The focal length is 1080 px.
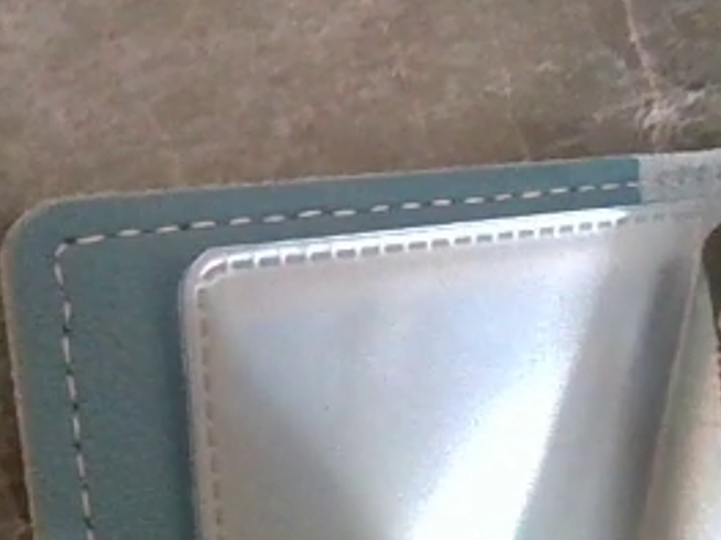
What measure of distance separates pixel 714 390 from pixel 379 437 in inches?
1.26

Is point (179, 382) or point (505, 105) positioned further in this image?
point (505, 105)

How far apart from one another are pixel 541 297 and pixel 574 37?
28 millimetres

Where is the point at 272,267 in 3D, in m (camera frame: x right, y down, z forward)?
(-0.007, 0.000, 0.085)

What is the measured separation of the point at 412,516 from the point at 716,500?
3.0cm

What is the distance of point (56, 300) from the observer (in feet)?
0.26

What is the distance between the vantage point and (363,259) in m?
0.09

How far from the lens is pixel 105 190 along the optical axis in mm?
87

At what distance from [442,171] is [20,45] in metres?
0.04

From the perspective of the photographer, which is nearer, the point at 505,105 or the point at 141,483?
the point at 141,483

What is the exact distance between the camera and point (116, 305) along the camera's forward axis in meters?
0.08

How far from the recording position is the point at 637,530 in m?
0.10

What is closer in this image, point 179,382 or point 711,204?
point 179,382

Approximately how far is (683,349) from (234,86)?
46 mm

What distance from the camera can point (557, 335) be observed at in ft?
0.31

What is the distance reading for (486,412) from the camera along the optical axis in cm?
9.2

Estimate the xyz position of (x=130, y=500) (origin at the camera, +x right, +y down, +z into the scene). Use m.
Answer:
(-0.018, 0.018, 0.081)

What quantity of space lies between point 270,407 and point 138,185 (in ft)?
0.07

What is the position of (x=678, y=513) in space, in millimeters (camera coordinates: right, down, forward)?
(29, 23, 100)

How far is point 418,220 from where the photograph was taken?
0.09 meters

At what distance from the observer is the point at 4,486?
83mm
